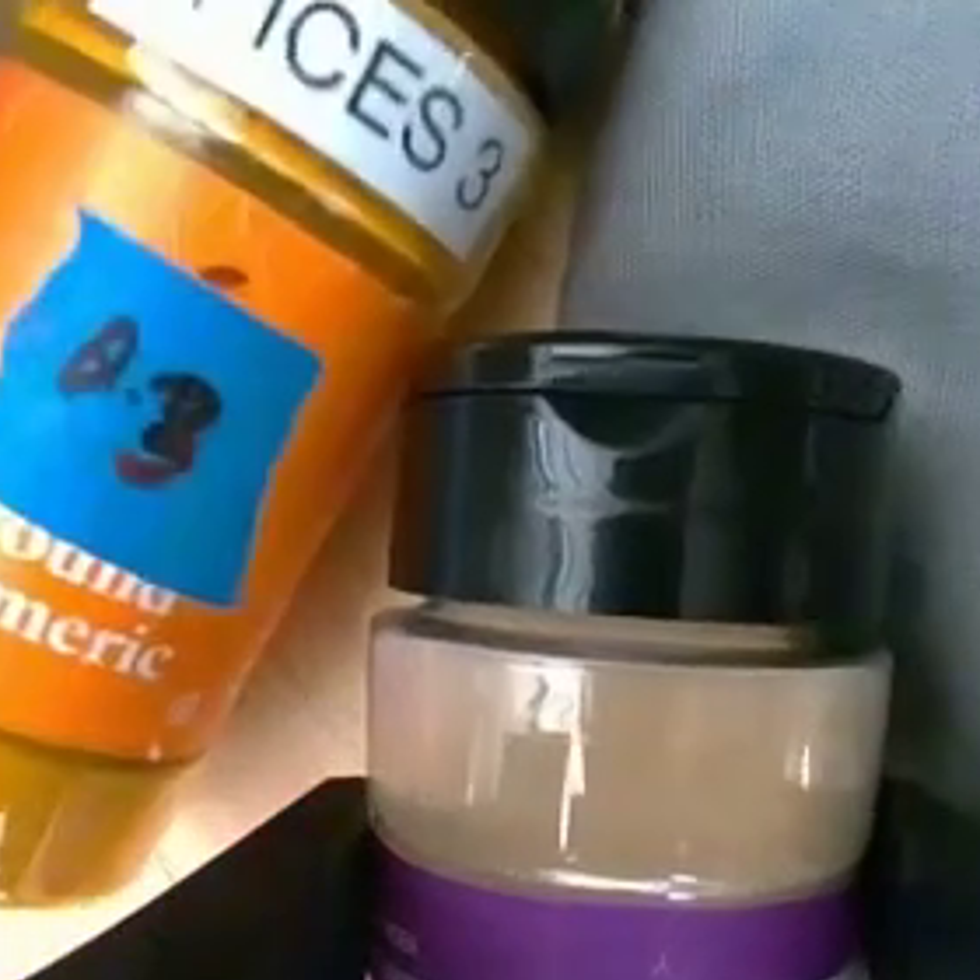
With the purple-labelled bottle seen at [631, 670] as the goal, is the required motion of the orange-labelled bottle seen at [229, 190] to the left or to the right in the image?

Right.

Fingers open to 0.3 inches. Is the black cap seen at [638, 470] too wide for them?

Yes.

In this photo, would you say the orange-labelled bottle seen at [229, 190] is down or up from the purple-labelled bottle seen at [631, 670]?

Up.

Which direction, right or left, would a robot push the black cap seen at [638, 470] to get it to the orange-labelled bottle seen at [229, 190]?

Left.

